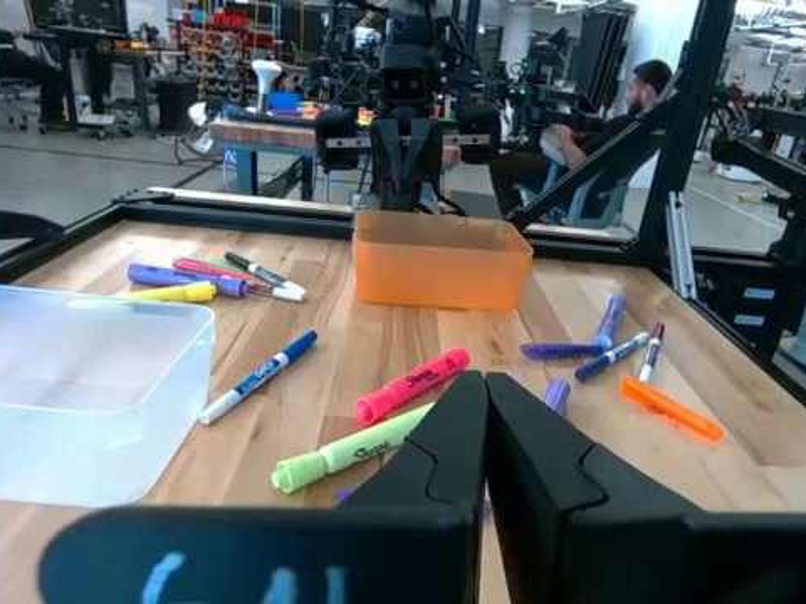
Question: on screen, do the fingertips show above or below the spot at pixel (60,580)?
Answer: In the frame, the fingertips are above the spot at pixel (60,580).

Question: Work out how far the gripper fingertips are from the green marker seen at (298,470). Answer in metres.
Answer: Something like 0.235 metres.

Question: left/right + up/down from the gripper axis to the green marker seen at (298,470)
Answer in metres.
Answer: Move the gripper 0.094 metres left and 0.140 metres down.

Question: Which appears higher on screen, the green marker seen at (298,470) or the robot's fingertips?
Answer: In the picture, the robot's fingertips appear higher than the green marker seen at (298,470).

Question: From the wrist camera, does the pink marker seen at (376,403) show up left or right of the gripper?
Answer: Pretty sure it's left.

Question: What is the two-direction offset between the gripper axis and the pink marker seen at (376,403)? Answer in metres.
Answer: In the end effector's frame, pointing the fingers straight at the pink marker seen at (376,403) calls for a shift of 0.056 metres left and 0.136 metres down.

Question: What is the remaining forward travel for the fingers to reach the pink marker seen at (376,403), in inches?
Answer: Estimated 9.3 inches.

